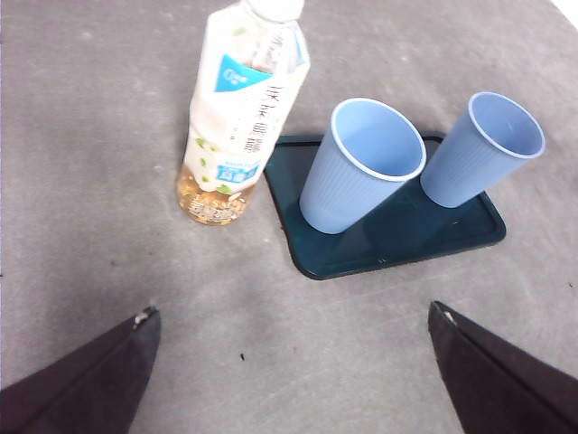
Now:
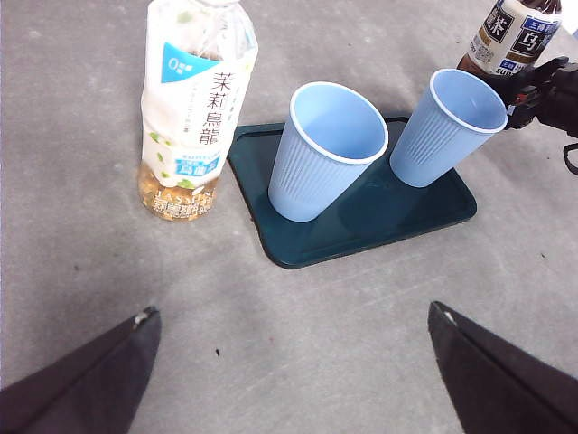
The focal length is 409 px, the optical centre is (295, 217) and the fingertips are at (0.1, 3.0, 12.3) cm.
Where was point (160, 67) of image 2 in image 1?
[215, 77]
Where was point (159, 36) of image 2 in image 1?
[215, 47]
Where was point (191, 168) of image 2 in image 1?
[231, 174]
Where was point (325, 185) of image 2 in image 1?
[358, 200]
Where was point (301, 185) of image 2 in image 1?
[334, 198]
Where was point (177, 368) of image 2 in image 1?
[203, 369]
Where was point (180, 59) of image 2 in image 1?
[236, 70]
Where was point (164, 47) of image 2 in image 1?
[223, 58]
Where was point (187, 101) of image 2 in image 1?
[237, 111]
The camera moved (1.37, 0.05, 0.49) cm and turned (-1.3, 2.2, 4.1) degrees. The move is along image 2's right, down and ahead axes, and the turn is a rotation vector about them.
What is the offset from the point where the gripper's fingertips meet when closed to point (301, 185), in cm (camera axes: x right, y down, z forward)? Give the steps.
Match in image 1: (334, 198)
Lens distortion: small, but the shift is too small to rely on once the turn is undone
Estimated depth ≈ 33.5 cm
Right of the camera = (x - centre x) × depth / focal length = (301 - 295) × 33.5 / 409 = 0.5 cm
Down from the camera = (y - centre y) × depth / focal length = (185 - 217) × 33.5 / 409 = -2.6 cm
From the fingertips = (right, down, depth) - fingertips = (0.5, -2.6, 33.5) - (0.1, 3.0, 12.3) = (0.4, -5.6, 21.2) cm
Between the fingers? no
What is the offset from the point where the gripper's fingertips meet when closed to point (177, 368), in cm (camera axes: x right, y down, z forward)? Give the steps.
Match in image 1: (203, 369)
Lens distortion: small
Corrected for the turn = (203, 369) rotated by (1.3, -2.2, -4.1) degrees = (198, 367)
Disparity in x = 198 - 177 = 21 px
Pixels from centre = 198 - 295 = -97 px
Depth = (focal length × move right - pixels from centre × move ahead) / disparity = (409 × 1.37 - (-97) × 0.49) / 21 = (560.33 - (-47.53)) / 21 = 607.86 / 21 = 28.9 cm
Right of the camera = (x - centre x) × depth / focal length = (177 - 295) × 28.9 / 409 = -8.3 cm
Down from the camera = (y - centre y) × depth / focal length = (368 - 217) × 28.9 / 409 = 10.7 cm
From the fingertips = (right, down, depth) - fingertips = (-8.3, 10.7, 28.9) - (0.1, 3.0, 12.3) = (-8.4, 7.7, 16.6) cm
Between the fingers? no
